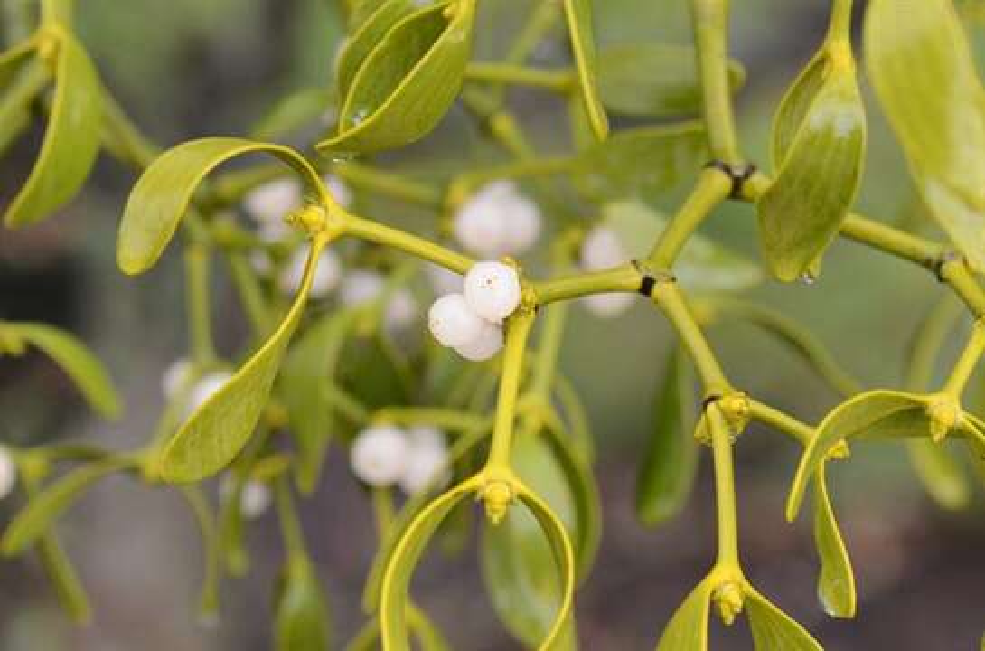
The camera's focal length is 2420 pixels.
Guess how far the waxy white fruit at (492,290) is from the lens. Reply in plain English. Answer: It's roughly 30.3 cm from the lens.
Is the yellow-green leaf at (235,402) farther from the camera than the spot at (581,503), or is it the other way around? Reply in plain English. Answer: The spot at (581,503) is more distant.
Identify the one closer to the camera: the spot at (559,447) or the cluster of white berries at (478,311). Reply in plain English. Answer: The cluster of white berries at (478,311), by the look of it.
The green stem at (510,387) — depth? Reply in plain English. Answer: 29.3 cm.
